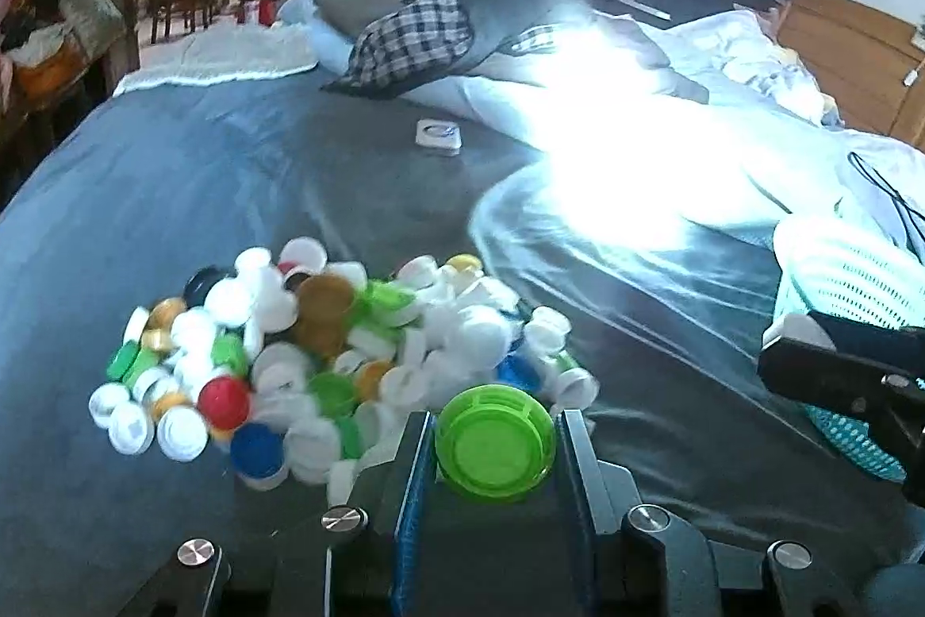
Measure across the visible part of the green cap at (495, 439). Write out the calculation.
True size ≈ 2.8 cm
Edges: (495, 383), (495, 501)
Apparent size = 501 − 383 = 118 px
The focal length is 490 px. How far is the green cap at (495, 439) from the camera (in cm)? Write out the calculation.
Distance = focal length × true size / apparent size = 490 × 2.8 / 118 = 11.6 cm
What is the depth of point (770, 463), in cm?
30.6
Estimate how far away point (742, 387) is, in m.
0.370
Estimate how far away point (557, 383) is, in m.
0.302
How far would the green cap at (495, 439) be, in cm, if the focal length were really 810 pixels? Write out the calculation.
Distance = focal length × true size / apparent size = 810 × 2.8 / 118 = 19.2 cm
